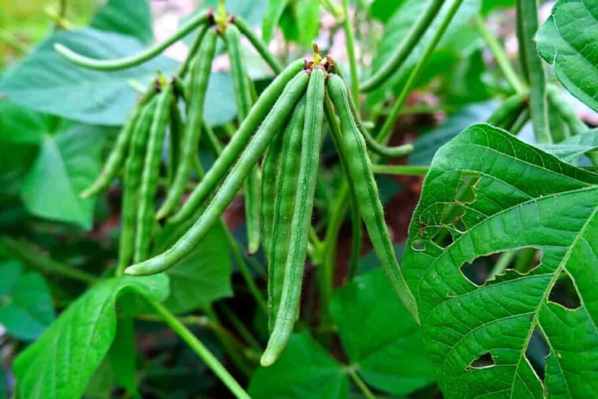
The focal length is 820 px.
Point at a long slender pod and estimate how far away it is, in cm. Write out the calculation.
Location: (299, 217)
Edge pixels: (270, 364), (321, 68)
Apparent span = sqrt((321 - 270)^2 + (364 - 68)^2) = 300 px
Real span: about 9.8 cm
Depth = focal length * real span / apparent span = 820 * 9.8 / 300 = 26.8 cm
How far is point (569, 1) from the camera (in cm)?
27.4
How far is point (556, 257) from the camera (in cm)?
26.0
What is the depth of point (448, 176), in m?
0.269
